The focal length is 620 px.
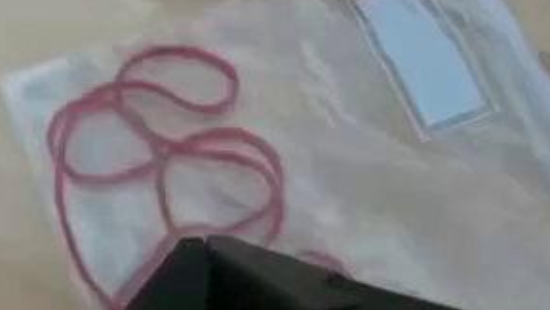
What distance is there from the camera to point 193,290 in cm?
8.2

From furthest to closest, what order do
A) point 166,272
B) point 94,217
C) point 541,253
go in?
point 541,253
point 94,217
point 166,272

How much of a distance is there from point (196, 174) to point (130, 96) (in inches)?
1.26

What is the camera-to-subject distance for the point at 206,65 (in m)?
0.19

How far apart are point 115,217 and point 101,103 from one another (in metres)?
0.04

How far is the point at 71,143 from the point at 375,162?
93 mm

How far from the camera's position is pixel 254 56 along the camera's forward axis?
198 mm

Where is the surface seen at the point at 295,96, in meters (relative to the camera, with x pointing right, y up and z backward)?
(0.005, 0.018, -0.198)

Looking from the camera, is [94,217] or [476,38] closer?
[94,217]

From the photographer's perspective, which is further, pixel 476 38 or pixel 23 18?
pixel 476 38

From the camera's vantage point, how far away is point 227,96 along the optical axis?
193mm

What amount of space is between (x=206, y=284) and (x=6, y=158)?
115 mm

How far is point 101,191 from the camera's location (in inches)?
7.03

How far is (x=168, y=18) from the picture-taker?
0.20m

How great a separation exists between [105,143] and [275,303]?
4.64 inches

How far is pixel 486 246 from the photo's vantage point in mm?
198

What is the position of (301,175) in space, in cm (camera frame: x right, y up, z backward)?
(0.7, -0.6, -19.2)

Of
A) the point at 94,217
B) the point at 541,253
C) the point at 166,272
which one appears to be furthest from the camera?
the point at 541,253

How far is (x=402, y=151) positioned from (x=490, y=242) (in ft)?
0.12

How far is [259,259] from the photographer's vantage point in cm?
9.4

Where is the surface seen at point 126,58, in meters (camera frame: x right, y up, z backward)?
(-0.047, 0.031, -0.189)

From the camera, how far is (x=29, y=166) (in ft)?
0.58

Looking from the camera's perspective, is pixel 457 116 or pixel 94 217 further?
pixel 457 116
